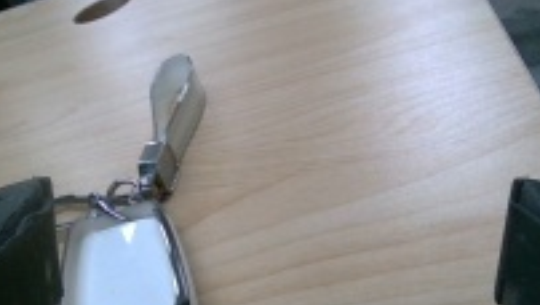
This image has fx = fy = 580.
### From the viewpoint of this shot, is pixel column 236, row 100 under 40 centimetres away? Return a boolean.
true

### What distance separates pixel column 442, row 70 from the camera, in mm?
Maybe 238 millimetres.

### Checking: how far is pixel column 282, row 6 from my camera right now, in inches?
13.5 inches or so.

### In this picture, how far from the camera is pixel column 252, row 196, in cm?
20.8 centimetres, roughly.

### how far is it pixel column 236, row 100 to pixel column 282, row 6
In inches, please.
They're about 3.9 inches apart.

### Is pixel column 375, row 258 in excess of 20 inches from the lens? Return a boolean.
false

